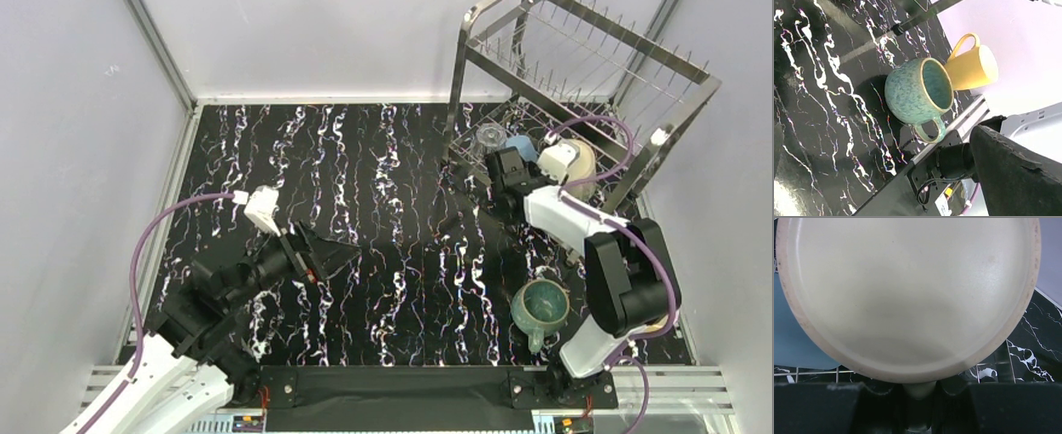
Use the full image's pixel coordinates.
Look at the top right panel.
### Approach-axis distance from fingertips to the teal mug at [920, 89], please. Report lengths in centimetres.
Roughly 24.5 cm.

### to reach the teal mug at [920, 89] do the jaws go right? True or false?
True

